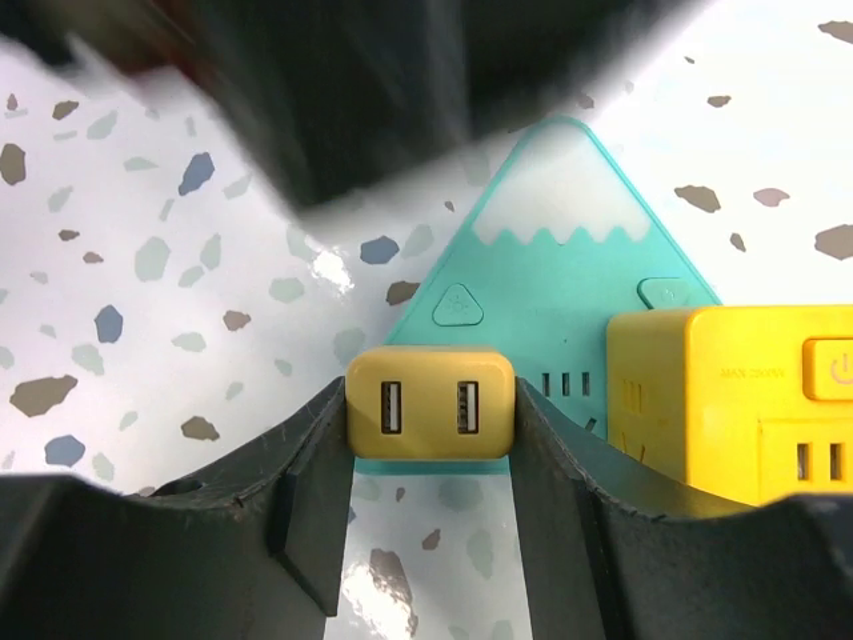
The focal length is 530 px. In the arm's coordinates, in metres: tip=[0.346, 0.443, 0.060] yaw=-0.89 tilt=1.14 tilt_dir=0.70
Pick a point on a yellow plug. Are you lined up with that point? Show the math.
Yellow plug: at (421, 403)
Where the gripper would land if it went straight down: (432, 391)
Error right in the image ≈ -0.002 m
Error up in the image ≈ -0.006 m
Image right, in the arm's axes = (cos(yaw), sin(yaw)) = (cos(-0.89), sin(-0.89)) = (0.629, -0.777)
Image up, in the arm's axes = (-sin(yaw), cos(yaw)) = (0.777, 0.629)
Move = error right * image right + error up * image up = -0.002 * (0.629, -0.777) + (-0.006) * (0.777, 0.629) = (-0.006, -0.002) m
Goal = tip + move = (0.346, 0.443) + (-0.006, -0.002) = (0.340, 0.441) m
Length of the move = sqrt((-0.006)^2 + (-0.002)^2) = 0.006 m
Lined up (within 0.02 m)? 0.006 < 0.02, so yes
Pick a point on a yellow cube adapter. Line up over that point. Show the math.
Yellow cube adapter: at (729, 399)
Where the gripper would land if it went straight down: (432, 391)
Error right in the image ≈ 0.061 m
Error up in the image ≈ -0.008 m
Image right, in the arm's axes = (cos(yaw), sin(yaw)) = (cos(-0.89), sin(-0.89)) = (0.629, -0.777)
Image up, in the arm's axes = (-sin(yaw), cos(yaw)) = (0.777, 0.629)
Move = error right * image right + error up * image up = 0.061 * (0.629, -0.777) + (-0.008) * (0.777, 0.629) = (0.032, -0.052) m
Goal = tip + move = (0.346, 0.443) + (0.032, -0.052) = (0.378, 0.391) m
Length of the move = sqrt(0.032^2 + (-0.052)^2) = 0.061 m
Lined up before moving (within 0.02 m)? 0.061 >= 0.02, so no
